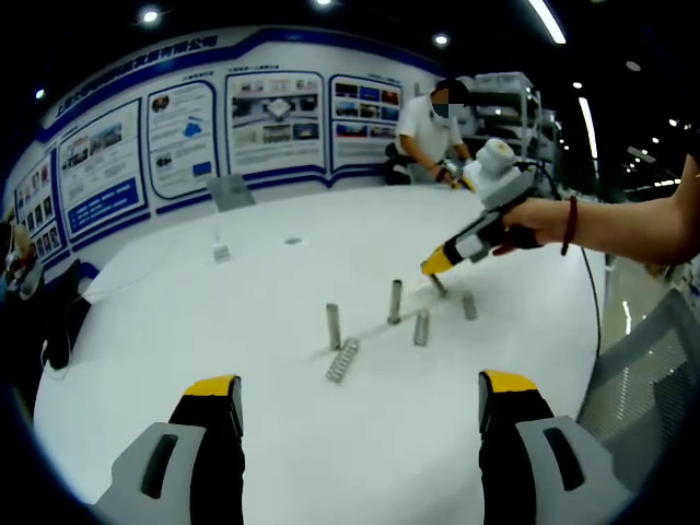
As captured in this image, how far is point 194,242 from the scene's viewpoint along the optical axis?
0.576 metres

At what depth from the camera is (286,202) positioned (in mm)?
976

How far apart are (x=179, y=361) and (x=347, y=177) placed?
8.055 ft

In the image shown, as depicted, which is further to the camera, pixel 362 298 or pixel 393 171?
pixel 393 171

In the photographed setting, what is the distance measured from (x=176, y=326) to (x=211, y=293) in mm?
92

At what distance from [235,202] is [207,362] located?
1.337 meters

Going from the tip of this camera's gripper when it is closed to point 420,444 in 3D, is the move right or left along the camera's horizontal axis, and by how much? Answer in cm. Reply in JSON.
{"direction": "right", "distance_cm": 4.9}

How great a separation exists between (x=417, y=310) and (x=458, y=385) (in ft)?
0.418

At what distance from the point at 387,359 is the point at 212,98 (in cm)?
230.9

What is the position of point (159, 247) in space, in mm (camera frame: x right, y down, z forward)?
(-656, -68, 566)

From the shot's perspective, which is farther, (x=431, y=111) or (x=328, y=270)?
(x=431, y=111)

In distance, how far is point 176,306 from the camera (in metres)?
0.303

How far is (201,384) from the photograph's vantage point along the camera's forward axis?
0.260 feet

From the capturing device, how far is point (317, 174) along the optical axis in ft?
7.252

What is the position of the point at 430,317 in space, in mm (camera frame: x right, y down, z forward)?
(97, 65, 287)

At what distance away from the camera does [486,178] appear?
0.222m

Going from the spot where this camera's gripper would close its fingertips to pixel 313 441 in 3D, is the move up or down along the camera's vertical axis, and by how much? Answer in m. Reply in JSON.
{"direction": "down", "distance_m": 0.083}

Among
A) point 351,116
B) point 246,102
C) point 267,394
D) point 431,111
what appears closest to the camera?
point 267,394

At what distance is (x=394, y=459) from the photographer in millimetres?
132

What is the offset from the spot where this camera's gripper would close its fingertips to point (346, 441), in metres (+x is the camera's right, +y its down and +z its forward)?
(-0.011, 0.082, 0.034)

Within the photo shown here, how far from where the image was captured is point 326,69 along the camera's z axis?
1690 mm

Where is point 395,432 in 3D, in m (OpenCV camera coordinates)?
(0.033, 0.137, 0.155)

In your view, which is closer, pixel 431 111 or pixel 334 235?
pixel 334 235

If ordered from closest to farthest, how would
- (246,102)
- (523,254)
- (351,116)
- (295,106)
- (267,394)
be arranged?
(267,394), (523,254), (246,102), (295,106), (351,116)

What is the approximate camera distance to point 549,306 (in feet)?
0.918

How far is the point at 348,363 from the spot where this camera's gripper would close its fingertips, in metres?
0.117

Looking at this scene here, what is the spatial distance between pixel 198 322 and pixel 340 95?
2476 millimetres
